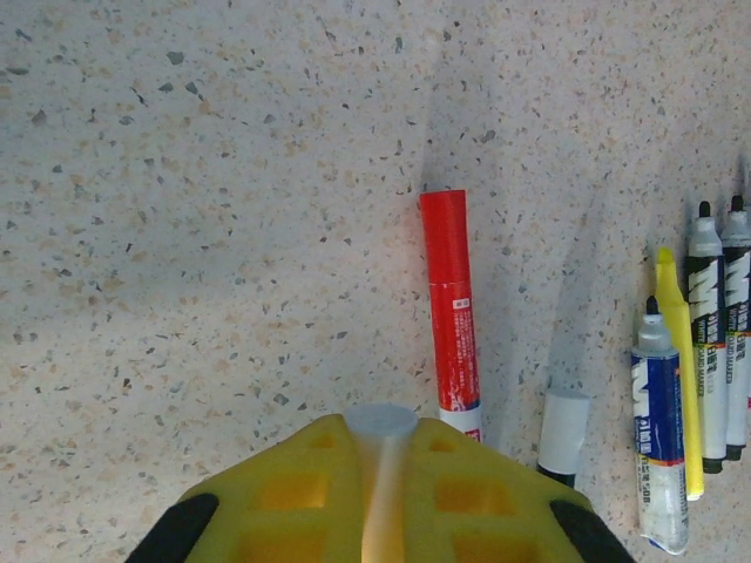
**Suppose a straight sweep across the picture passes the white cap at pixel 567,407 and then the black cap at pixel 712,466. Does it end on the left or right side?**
right

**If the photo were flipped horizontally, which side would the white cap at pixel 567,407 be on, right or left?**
left

